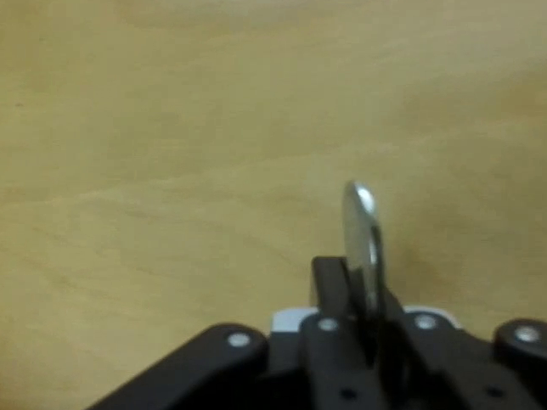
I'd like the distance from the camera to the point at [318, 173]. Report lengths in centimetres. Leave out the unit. 18.8
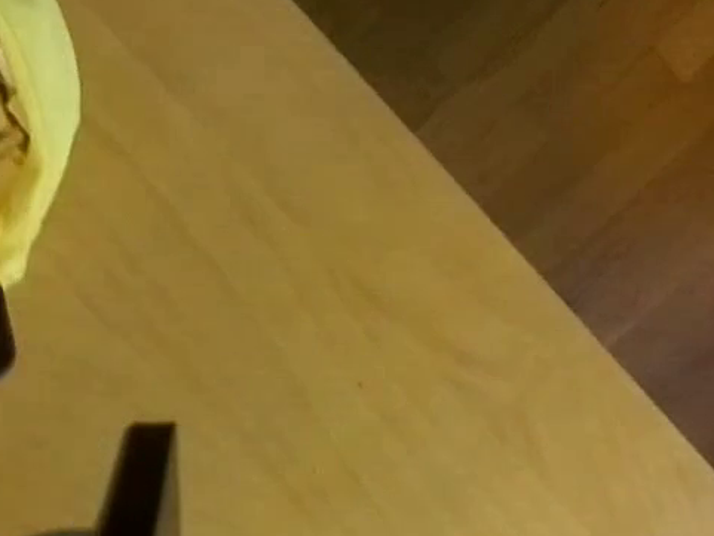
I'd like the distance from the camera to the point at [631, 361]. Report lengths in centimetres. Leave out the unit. 120.9
